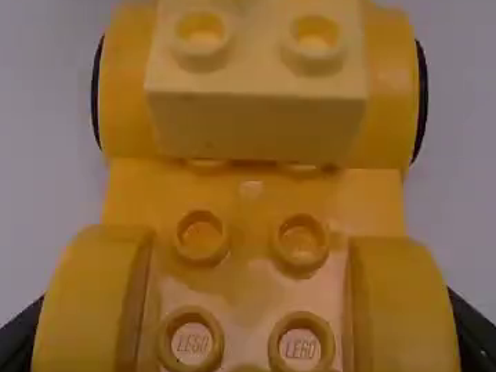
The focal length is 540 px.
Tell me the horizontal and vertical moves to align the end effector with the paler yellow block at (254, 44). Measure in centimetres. The offset is 0.1 centimeters to the right and 4.6 centimeters up.
